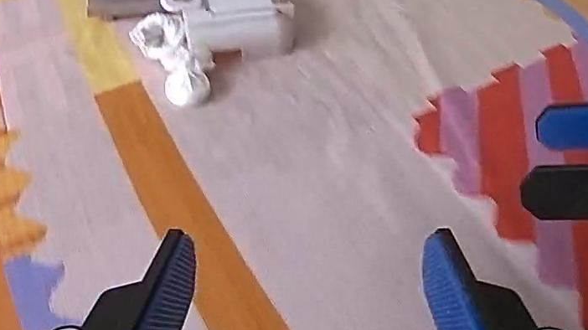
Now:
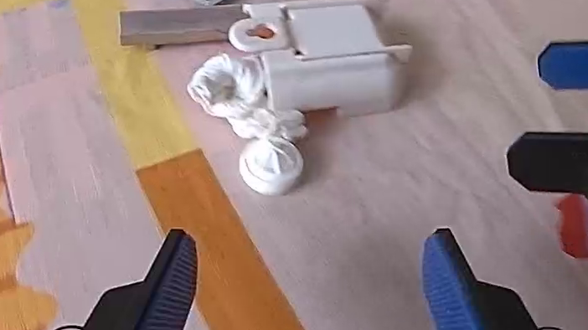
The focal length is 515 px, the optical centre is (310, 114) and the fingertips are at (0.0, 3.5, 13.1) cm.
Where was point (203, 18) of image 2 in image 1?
out of view
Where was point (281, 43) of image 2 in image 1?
[197, 4]
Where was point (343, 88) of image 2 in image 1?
[243, 35]
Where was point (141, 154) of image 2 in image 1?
[98, 85]
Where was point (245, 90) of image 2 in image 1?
[170, 36]
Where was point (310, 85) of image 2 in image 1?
[218, 33]
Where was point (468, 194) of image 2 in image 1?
[338, 109]
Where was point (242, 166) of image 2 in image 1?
[166, 87]
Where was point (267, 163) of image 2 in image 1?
[182, 82]
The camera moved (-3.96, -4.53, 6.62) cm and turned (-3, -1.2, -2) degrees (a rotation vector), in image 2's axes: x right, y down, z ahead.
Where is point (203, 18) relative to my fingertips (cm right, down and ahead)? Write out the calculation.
In image 1: out of view, so can't triangulate
Estimated depth ≈ 21.6 cm
Right of the camera ≈ -4.6 cm
Down from the camera ≈ -4.2 cm
Offset = (right, down, depth) - fingertips = (-4.6, -4.2, 21.6) - (0.0, 3.5, 13.1) = (-4.6, -7.7, 8.5) cm
Between the fingers? no
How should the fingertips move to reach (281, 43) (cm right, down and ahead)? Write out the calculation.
In image 1: (197, 4)
Lens distortion: small
With the camera's turn undone = (197, 4) rotated by (3, 1.2, 2) degrees = (211, -28)
Disparity in y = -28 - 43 = -71 px
Pixels from centre = -28 - 114 = -142 px
Depth = (focal length · move down - pixels from centre · move ahead) / disparity = (515 · (-4.53) - (-142) · 6.62) / (-71) = (-2332.95 - (-940.04)) / (-71) = -1392.91 / (-71) = 19.6 cm
Right of the camera = (x - centre x) · depth / focal length = (281 - 310) · 19.6 / 515 = -1.1 cm
Down from the camera = (y - centre y) · depth / focal length = (43 - 114) · 19.6 / 515 = -2.7 cm
Offset = (right, down, depth) - fingertips = (-1.1, -2.7, 19.6) - (0.0, 3.5, 13.1) = (-1.1, -6.2, 6.5) cm
Between the fingers? no
